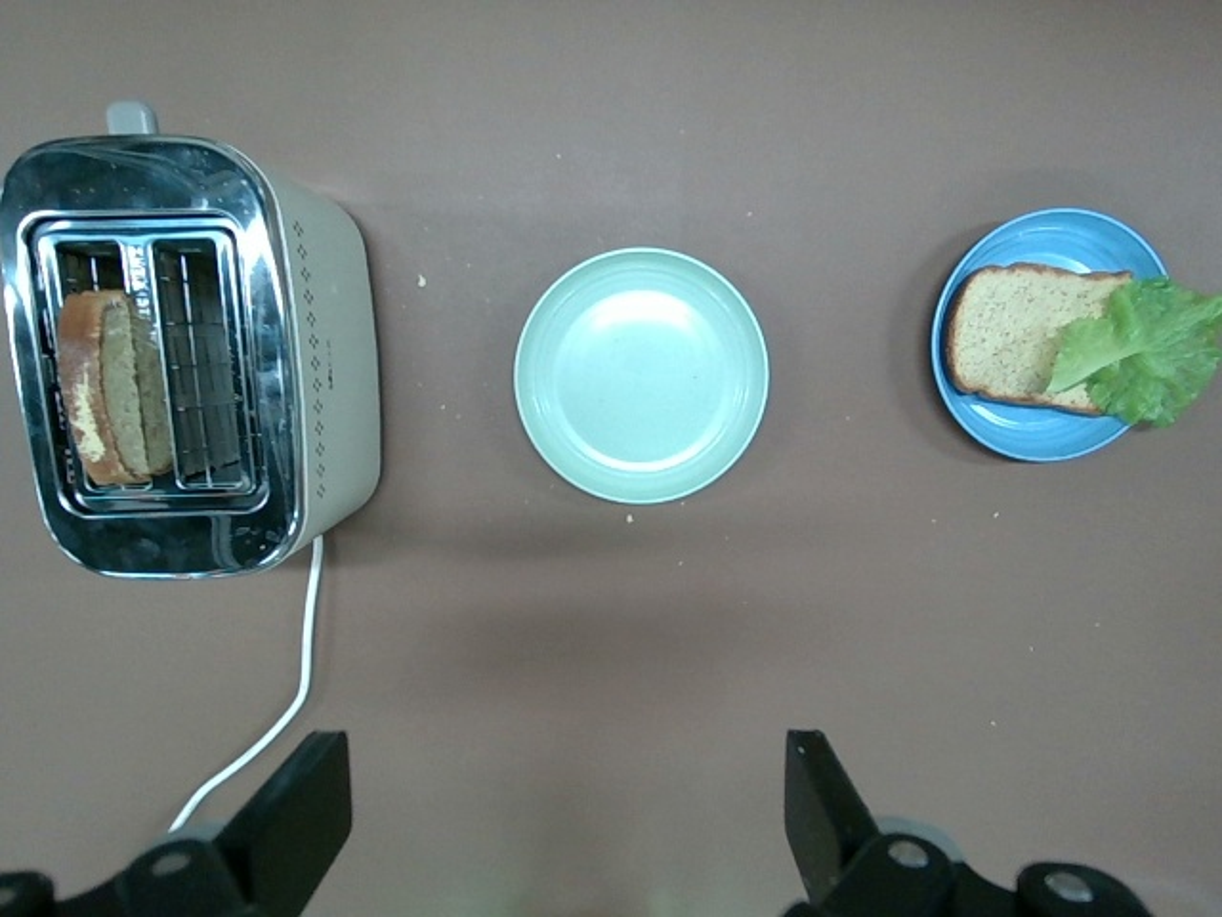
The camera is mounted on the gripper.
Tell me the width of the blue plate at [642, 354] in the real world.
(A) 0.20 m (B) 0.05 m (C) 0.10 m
A

